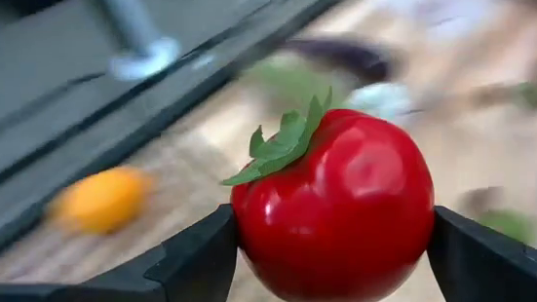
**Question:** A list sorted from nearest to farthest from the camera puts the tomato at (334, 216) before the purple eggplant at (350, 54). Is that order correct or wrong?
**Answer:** correct

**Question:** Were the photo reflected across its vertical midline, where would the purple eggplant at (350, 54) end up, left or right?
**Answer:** left

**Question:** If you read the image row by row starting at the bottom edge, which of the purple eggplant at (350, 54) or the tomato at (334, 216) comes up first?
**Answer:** the tomato

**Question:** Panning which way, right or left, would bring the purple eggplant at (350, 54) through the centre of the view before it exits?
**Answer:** right

